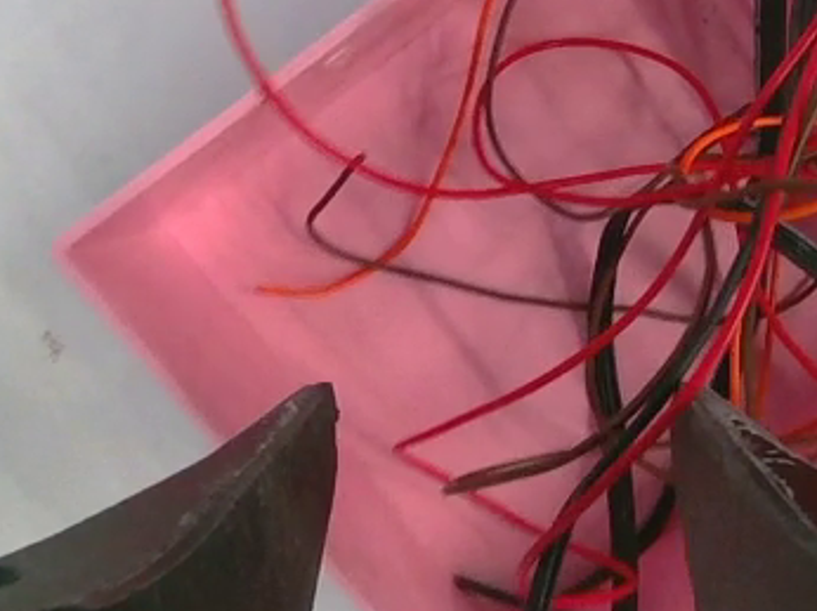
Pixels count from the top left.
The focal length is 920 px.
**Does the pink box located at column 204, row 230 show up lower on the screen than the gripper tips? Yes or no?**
No.

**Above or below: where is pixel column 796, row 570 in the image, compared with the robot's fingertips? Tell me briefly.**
Pixel column 796, row 570 appears below the robot's fingertips in the image.

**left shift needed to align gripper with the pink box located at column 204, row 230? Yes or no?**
yes

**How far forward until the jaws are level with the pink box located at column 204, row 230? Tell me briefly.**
7.4 centimeters or so.

